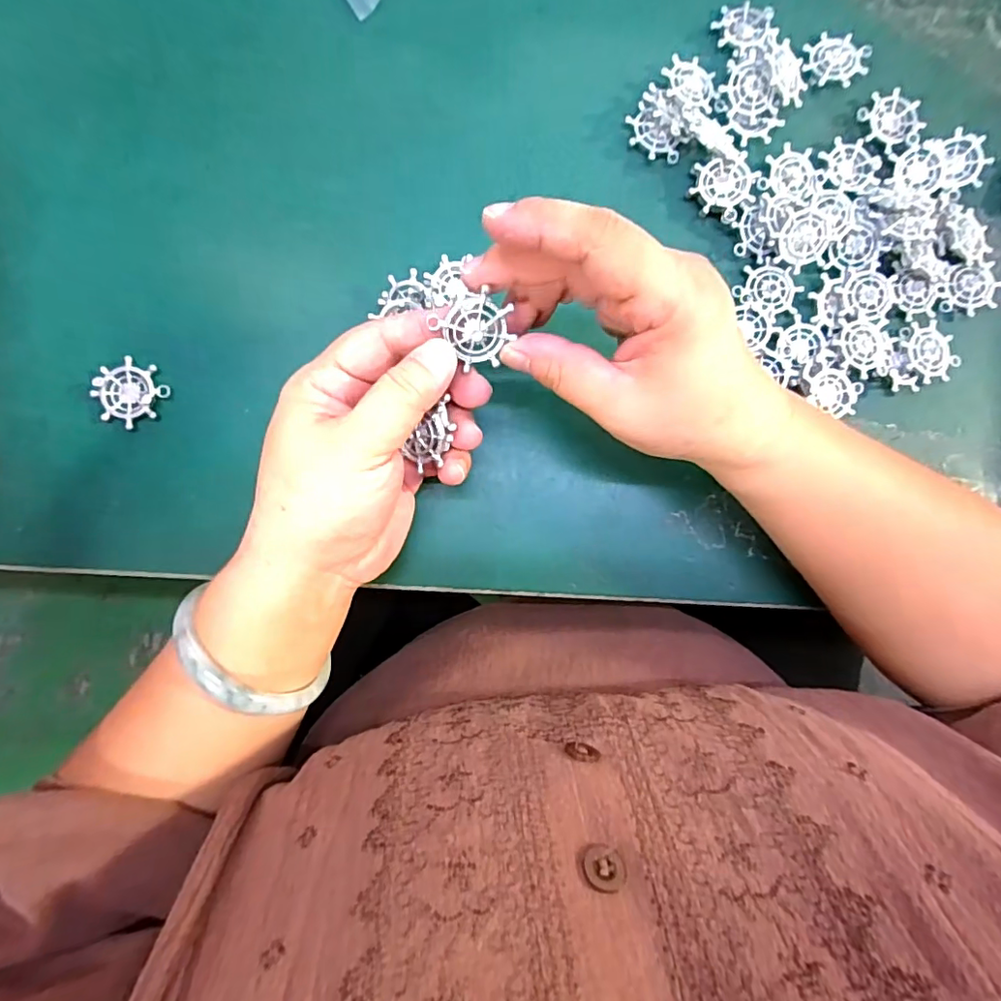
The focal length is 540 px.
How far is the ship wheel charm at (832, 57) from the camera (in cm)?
28.8
